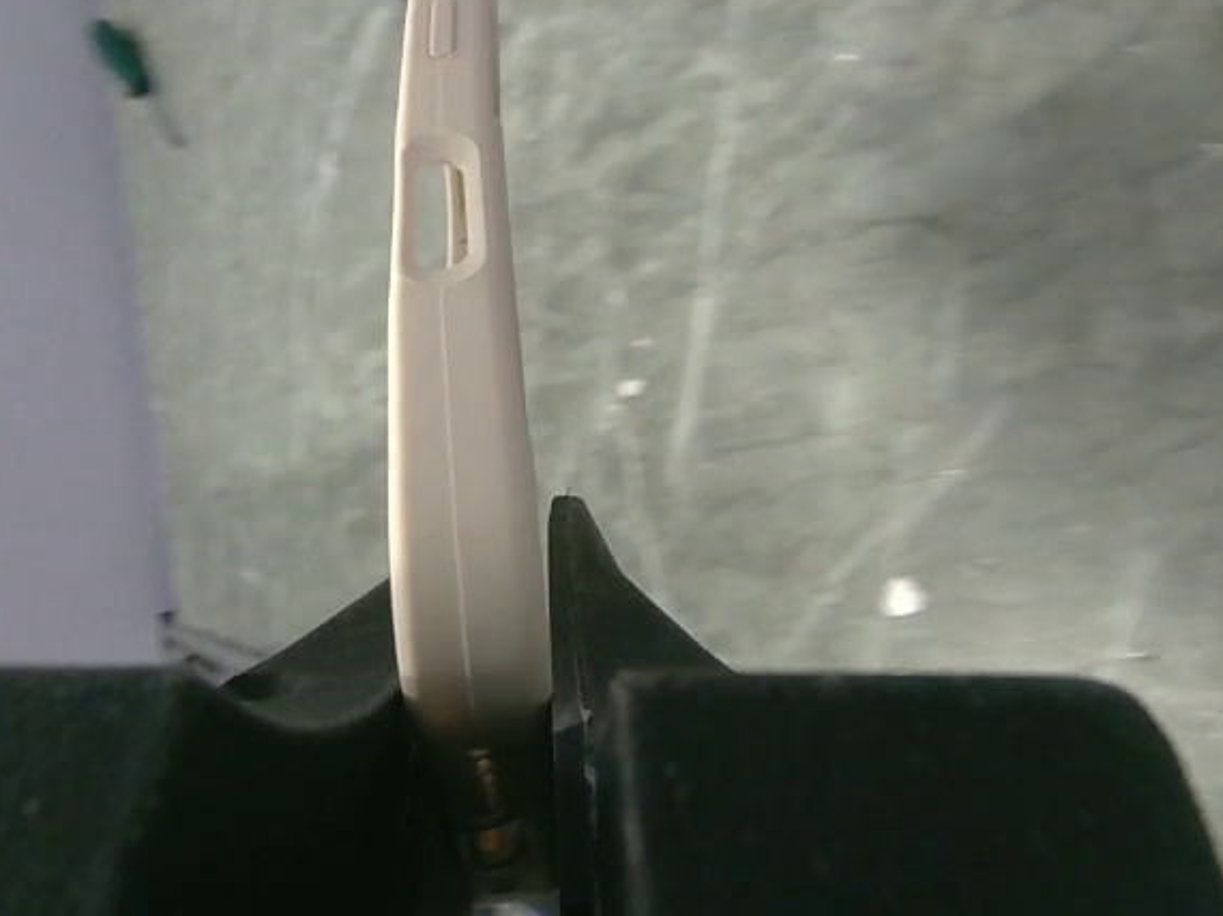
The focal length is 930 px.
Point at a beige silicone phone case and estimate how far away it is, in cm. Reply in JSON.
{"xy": [470, 588], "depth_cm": 7.7}
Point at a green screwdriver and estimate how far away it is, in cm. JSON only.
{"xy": [116, 41], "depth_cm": 67.4}
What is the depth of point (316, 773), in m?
0.05
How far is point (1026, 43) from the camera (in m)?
0.19
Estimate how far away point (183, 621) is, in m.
0.75
